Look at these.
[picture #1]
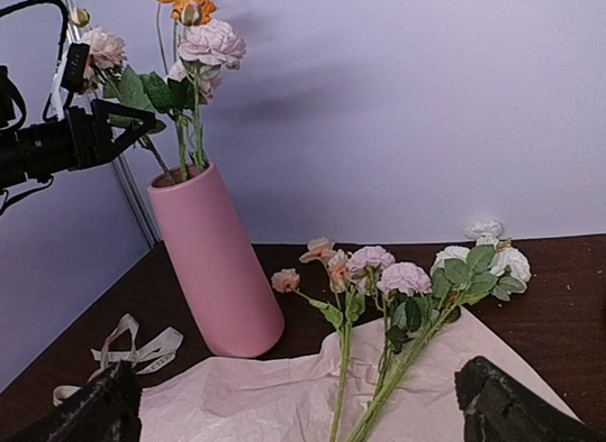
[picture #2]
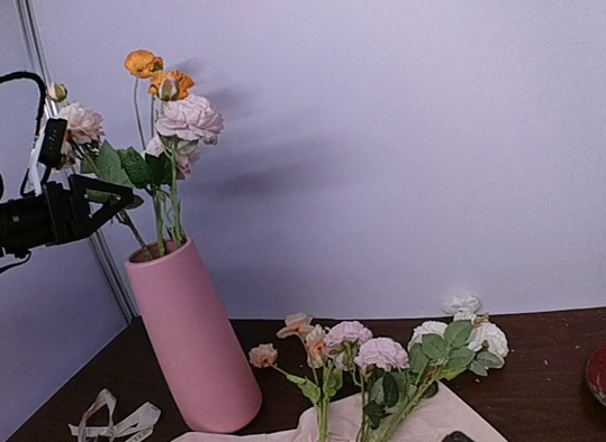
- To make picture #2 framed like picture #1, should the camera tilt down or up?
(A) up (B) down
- B
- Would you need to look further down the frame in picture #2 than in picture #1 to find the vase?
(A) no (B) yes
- B
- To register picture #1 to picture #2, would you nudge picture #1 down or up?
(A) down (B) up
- A
